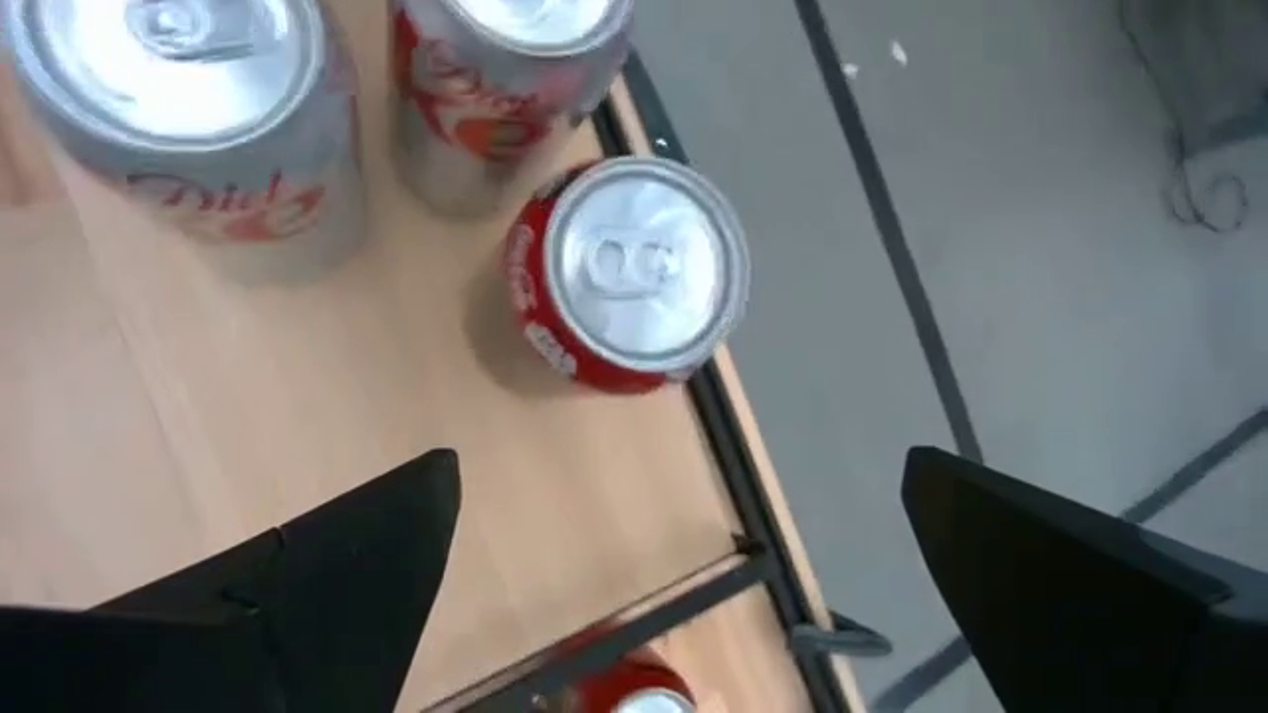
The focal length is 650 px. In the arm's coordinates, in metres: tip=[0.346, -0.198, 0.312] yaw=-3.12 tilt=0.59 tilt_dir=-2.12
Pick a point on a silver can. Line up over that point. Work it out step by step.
Silver can: at (191, 92)
Going straight down, the gripper lands at: (517, 453)
Offset right in the image ≈ -0.090 m
Offset up in the image ≈ 0.075 m
Image right, in the arm's axes = (cos(yaw), sin(yaw)) = (cos(-3.12), sin(-3.12)) = (-1.000, -0.022)
Image up, in the arm's axes = (-sin(yaw), cos(yaw)) = (0.022, -1.000)
Move = offset right × image right + offset up × image up = -0.090 × (-1.000, -0.022) + 0.075 × (0.022, -1.000) = (0.092, -0.073) m
New position = tip + move = (0.346, -0.198) + (0.092, -0.073) = (0.438, -0.271) m
Length of the move = √(0.092² + (-0.073)²) = 0.117 m
Lined up before the move (within 0.02 m)? 0.117 ≥ 0.02, so no
